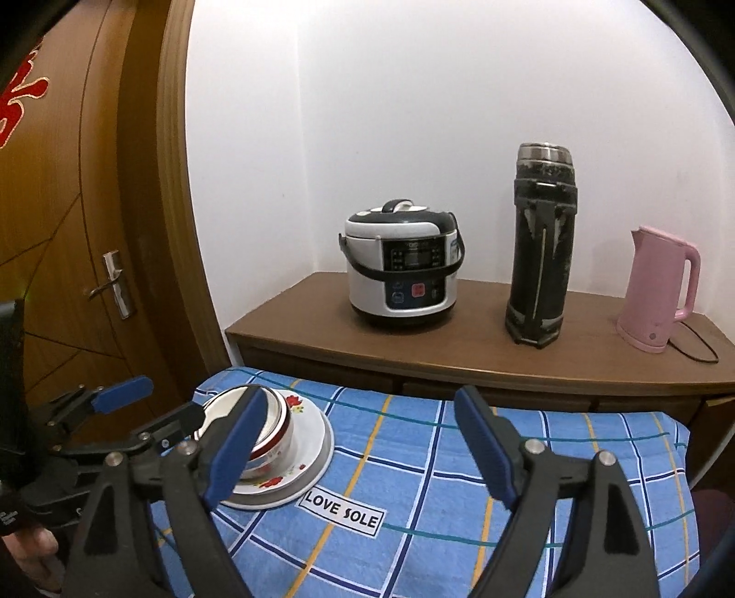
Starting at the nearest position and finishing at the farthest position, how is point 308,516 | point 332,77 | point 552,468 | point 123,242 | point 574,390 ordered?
point 552,468
point 308,516
point 574,390
point 123,242
point 332,77

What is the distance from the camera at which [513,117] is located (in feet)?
1.623

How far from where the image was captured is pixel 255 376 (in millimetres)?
476

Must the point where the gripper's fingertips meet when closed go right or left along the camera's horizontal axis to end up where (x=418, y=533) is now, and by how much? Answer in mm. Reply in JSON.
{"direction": "right", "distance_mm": 58}

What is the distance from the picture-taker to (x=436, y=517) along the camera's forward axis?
228mm

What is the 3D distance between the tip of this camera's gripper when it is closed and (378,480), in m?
0.219

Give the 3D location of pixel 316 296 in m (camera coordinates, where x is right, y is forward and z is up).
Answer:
(-0.108, 0.697, 0.043)

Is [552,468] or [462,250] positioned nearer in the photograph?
[552,468]

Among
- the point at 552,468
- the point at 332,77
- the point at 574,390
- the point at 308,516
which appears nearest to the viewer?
the point at 552,468

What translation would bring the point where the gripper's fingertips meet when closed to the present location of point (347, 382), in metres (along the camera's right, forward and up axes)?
(-0.022, 0.352, -0.086)

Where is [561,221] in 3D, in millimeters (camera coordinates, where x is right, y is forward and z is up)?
(301, 321, 137)

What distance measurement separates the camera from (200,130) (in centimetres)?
39.4

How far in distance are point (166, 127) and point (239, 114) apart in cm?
20.6

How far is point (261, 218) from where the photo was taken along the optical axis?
622 millimetres

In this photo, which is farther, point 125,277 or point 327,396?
point 125,277

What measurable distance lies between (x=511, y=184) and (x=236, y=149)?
65.8 centimetres

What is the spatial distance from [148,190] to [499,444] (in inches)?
23.27

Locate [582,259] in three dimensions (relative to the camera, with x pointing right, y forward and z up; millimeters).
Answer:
(600, 569, 144)

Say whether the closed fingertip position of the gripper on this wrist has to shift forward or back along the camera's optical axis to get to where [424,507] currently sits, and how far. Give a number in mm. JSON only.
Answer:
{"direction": "forward", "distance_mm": 114}

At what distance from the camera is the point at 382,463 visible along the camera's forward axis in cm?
30.2

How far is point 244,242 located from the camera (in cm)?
58.4

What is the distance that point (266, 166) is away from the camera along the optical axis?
603 mm

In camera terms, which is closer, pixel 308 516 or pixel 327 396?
pixel 308 516

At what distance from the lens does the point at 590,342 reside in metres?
0.395

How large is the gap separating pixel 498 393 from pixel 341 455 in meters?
0.249

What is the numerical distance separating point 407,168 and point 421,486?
2.293ft

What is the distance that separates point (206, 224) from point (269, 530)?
0.518 meters
